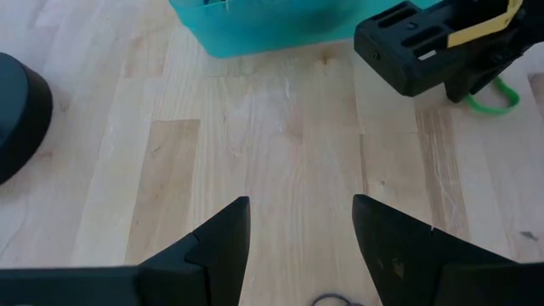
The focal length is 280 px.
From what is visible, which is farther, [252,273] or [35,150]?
[35,150]

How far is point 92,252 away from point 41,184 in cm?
8.7

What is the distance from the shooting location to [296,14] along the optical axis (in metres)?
0.23

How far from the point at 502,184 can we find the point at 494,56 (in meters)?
0.10

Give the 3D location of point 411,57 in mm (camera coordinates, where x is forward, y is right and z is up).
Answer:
(144, 72, 52)

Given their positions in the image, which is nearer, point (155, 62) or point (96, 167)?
point (96, 167)

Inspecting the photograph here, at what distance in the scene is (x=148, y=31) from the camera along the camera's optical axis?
0.979 feet

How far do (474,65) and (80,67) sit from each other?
14.15 inches

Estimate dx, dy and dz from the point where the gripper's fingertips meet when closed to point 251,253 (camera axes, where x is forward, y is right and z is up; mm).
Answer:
(96, -27, -54)

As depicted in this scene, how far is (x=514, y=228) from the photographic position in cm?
19.0

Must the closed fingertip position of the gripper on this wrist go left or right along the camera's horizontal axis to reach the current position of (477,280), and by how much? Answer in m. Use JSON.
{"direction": "right", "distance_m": 0.026}

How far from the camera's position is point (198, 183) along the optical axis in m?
0.23

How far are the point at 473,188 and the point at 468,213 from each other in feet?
0.07

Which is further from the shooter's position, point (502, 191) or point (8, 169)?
point (8, 169)

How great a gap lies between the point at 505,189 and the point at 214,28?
0.26 m

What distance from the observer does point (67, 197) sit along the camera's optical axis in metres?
0.24

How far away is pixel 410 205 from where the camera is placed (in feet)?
0.67

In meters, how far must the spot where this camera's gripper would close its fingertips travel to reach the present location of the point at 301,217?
0.10

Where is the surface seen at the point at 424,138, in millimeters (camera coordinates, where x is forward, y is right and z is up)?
(221, 121, 15)

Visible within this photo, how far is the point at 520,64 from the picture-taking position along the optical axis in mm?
233

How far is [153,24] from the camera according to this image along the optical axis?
0.30 meters

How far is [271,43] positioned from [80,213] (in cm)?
22.7

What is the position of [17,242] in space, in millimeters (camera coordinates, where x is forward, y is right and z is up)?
(229, -216, -73)

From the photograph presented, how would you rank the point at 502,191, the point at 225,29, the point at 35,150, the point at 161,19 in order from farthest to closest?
the point at 161,19 > the point at 35,150 > the point at 225,29 > the point at 502,191

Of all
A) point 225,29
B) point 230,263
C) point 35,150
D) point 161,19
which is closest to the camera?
point 230,263

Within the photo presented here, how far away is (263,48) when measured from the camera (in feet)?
0.87

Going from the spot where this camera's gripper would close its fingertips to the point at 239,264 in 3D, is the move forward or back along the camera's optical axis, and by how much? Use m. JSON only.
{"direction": "back", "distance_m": 0.024}
